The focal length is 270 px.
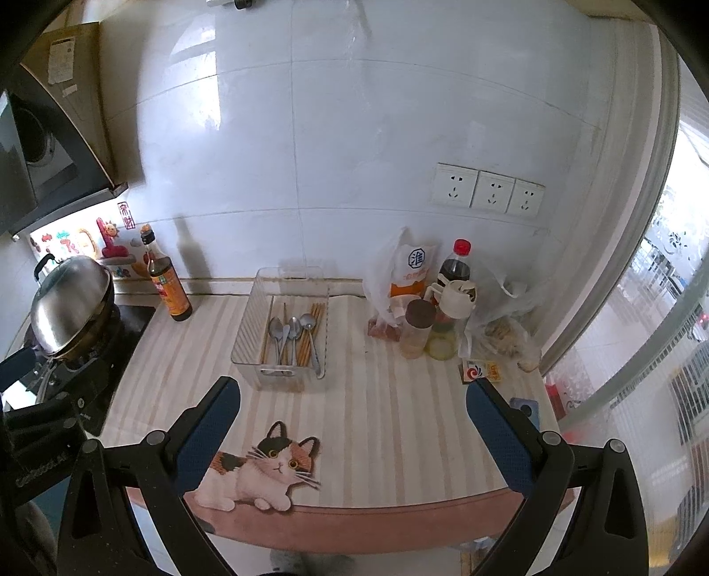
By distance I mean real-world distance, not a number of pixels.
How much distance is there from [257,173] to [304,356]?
0.365 m

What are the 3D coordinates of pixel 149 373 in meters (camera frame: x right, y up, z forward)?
(-0.451, -0.158, 0.469)

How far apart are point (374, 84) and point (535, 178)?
0.368 metres

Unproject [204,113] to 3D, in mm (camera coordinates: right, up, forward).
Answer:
(-268, 339, 354)

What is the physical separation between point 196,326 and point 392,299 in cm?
45.6

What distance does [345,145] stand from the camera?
421 millimetres

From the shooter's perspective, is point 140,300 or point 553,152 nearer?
point 553,152

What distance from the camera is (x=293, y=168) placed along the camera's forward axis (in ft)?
1.475

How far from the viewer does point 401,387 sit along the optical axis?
49.4 cm

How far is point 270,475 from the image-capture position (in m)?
0.362

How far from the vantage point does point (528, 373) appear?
508mm

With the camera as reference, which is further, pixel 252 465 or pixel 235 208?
pixel 235 208

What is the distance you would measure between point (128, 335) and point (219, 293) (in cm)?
28.9

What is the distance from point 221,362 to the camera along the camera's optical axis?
511 mm

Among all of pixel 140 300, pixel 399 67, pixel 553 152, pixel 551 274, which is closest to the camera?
pixel 399 67

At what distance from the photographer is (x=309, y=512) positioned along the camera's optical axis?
323 millimetres

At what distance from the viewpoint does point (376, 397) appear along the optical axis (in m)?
0.479

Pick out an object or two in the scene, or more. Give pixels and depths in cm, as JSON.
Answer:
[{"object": "sauce bottle", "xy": [170, 287], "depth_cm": 51.5}, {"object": "tray", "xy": [252, 341], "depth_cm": 50.9}]
